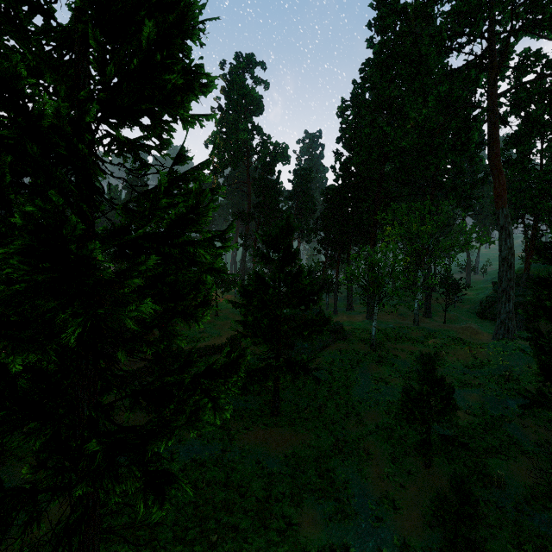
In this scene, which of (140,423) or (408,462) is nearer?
(408,462)

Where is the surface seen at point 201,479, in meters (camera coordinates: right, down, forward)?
(-3.95, 10.80, 14.62)

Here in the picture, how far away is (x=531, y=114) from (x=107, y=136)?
151ft

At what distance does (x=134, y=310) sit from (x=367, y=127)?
137 feet

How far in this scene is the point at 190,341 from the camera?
35.3 meters

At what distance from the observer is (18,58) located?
3.66 metres

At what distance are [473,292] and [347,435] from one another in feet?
186

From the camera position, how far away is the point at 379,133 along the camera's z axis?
32.8 metres

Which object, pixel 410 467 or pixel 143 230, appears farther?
pixel 410 467

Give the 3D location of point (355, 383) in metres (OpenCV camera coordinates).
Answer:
(6.53, 8.78, 22.58)

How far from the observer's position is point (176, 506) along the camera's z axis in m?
13.2

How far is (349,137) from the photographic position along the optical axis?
1805 inches

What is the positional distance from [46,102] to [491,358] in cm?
3319

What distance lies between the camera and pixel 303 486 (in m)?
14.8

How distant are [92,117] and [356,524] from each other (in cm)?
1740

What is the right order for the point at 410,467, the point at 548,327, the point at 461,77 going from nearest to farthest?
the point at 410,467
the point at 461,77
the point at 548,327

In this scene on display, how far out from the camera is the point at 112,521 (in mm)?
12148

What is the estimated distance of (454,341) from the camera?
2823cm

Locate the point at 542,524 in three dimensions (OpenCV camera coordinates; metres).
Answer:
(11.17, 10.41, 11.55)

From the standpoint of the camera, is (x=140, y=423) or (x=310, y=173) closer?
(x=140, y=423)

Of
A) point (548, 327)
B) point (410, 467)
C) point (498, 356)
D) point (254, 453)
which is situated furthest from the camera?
point (548, 327)

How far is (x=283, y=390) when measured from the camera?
75.1 feet

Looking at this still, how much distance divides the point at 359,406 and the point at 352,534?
856 centimetres
